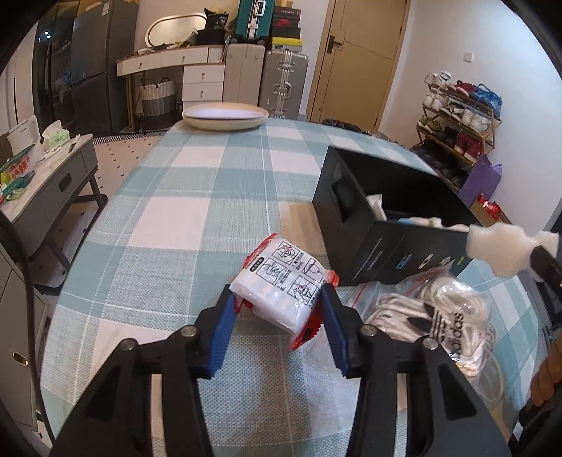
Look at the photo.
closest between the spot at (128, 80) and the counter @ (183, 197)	The counter @ (183, 197).
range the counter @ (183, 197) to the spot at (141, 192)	59 millimeters.
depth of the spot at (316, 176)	305 millimeters.
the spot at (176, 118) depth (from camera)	1612 millimeters.
